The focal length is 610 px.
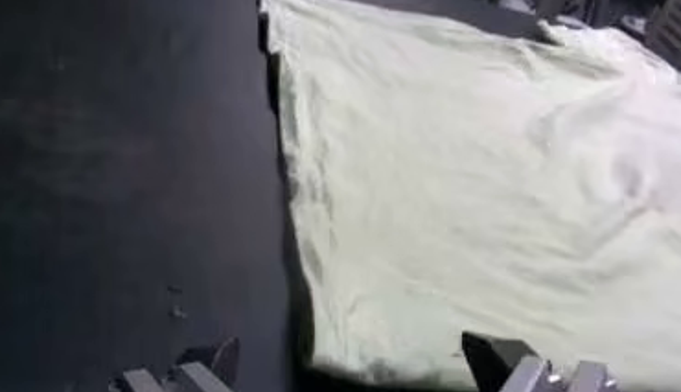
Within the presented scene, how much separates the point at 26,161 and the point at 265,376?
0.157 m

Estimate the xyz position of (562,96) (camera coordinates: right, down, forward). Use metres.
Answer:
(0.180, -0.080, 0.493)

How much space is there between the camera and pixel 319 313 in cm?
24.6

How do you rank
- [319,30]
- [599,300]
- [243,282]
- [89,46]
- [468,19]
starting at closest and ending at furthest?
[243,282], [599,300], [89,46], [319,30], [468,19]

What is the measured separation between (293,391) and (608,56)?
525 mm

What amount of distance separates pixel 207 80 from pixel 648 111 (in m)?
0.371

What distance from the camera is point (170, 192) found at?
291mm

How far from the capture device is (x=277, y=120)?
369 mm

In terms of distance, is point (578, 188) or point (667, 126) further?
point (667, 126)

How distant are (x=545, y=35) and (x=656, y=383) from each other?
0.451 m

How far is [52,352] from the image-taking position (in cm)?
20.8

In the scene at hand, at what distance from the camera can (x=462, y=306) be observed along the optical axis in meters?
0.277

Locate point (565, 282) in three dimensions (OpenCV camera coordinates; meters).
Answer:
(0.115, 0.044, 0.309)

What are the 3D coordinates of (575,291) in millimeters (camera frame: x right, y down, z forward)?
(118, 48, 305)

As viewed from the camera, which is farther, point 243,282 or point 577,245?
point 577,245

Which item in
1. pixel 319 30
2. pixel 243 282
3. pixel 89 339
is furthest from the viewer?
pixel 319 30

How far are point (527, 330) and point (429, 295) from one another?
0.155ft

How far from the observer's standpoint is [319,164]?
0.333 m

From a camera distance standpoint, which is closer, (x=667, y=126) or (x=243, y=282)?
(x=243, y=282)

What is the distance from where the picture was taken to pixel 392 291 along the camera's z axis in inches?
10.72

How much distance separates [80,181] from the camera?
281mm

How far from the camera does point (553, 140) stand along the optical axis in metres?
0.427

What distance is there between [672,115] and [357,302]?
0.402 m
